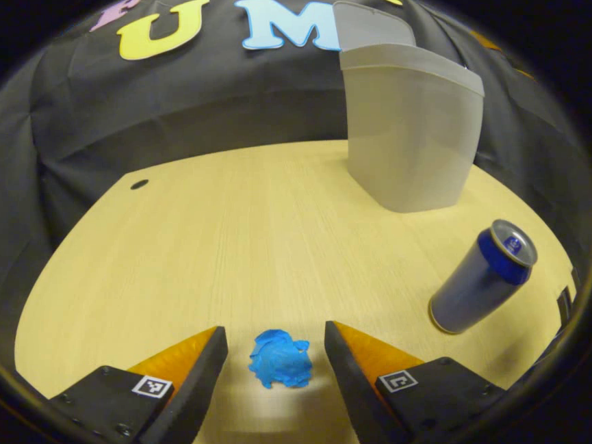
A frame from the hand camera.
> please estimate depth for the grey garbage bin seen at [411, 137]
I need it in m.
0.248
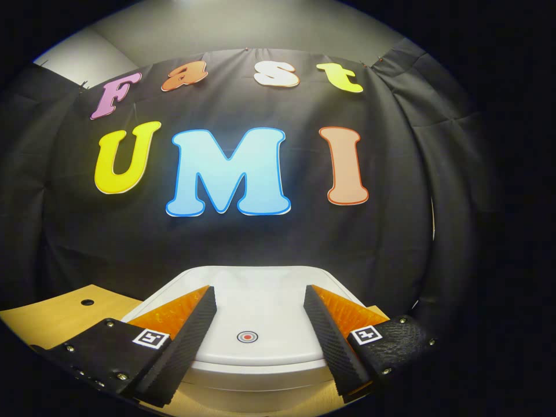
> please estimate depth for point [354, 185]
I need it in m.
0.558
